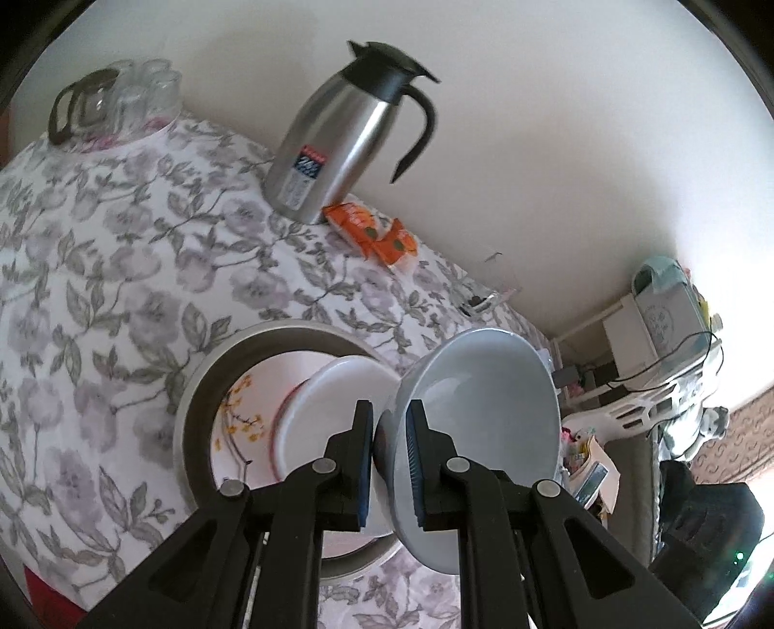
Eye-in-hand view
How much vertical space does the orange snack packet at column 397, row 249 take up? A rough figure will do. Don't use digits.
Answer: four centimetres
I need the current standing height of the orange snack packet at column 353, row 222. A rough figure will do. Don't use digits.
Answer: four centimetres
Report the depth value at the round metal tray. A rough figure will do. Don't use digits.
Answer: nineteen centimetres
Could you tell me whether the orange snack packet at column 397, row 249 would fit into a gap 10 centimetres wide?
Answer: yes
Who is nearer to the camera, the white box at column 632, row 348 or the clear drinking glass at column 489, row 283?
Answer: the clear drinking glass
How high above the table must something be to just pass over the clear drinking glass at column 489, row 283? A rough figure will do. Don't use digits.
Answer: eleven centimetres
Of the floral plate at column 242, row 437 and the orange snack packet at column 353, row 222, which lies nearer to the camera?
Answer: the floral plate
